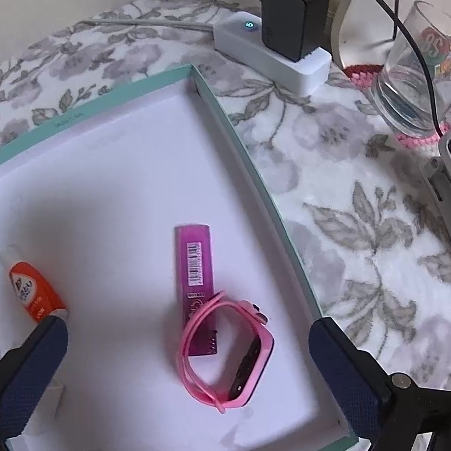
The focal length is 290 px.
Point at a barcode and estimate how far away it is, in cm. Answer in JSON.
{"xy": [194, 273], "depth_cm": 17.2}
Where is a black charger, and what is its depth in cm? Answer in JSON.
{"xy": [294, 22], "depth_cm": 16.3}
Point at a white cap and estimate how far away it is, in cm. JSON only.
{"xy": [11, 256], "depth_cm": 19.3}
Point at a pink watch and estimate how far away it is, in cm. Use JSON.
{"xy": [228, 358], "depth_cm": 16.2}
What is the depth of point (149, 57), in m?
0.269
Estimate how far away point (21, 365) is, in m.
0.070
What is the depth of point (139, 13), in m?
0.315
